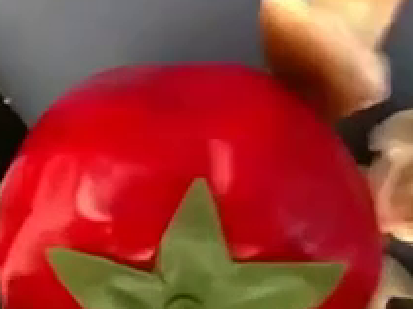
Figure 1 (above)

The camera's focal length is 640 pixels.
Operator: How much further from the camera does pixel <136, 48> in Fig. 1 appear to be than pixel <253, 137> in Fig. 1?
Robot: 5.0cm
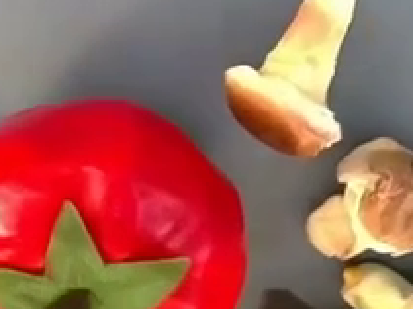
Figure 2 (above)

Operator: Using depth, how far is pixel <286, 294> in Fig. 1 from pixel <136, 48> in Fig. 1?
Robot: 7.5cm
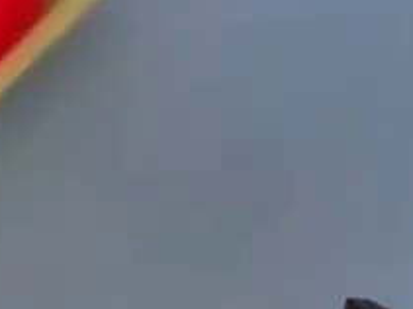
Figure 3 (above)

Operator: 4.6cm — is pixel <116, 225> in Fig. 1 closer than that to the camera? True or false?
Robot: False
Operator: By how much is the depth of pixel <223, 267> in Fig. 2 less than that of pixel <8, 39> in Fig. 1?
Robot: 2.2cm
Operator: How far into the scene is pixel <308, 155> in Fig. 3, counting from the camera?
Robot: 23.3cm
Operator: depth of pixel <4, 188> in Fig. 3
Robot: 23.2cm
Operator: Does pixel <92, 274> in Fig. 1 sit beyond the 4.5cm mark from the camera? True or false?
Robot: True
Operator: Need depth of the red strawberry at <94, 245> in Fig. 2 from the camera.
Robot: 12.1cm
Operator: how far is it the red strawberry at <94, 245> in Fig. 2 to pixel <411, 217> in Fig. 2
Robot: 7.2cm
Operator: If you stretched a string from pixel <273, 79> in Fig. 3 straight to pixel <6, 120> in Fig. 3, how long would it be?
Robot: 9.6cm
